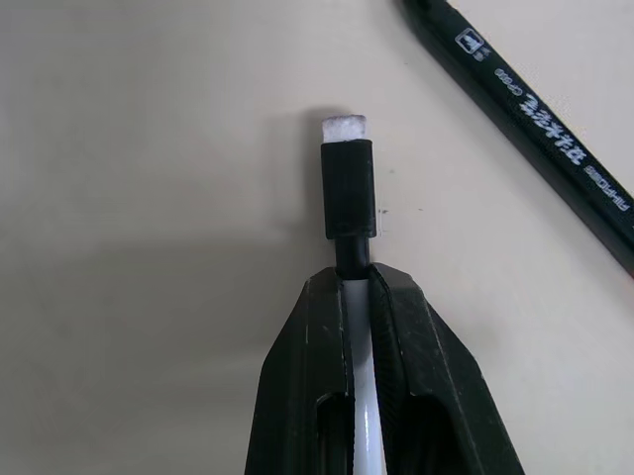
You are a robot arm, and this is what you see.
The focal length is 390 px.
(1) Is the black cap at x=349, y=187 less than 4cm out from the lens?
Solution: no
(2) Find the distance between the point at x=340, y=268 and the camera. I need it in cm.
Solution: 9.4
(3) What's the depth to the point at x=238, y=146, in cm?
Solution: 10.2
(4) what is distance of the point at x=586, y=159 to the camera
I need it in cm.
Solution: 9.7
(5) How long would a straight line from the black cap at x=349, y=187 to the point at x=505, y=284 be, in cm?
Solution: 5.0
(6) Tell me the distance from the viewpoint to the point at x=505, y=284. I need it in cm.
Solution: 10.3
